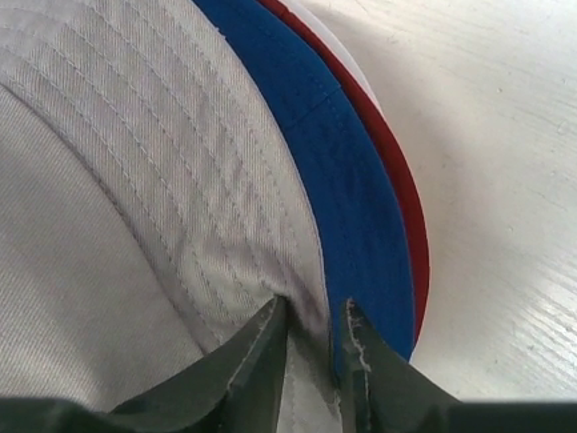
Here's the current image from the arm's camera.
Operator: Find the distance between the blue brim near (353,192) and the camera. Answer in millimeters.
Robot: 163 mm
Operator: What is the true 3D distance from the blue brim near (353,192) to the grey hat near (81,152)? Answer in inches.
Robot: 3.0 in
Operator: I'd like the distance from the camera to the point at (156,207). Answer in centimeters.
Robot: 14.2 cm
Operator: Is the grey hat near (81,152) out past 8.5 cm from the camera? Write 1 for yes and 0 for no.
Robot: 1
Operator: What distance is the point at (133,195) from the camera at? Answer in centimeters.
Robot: 14.2 cm
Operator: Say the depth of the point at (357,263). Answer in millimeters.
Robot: 164 mm
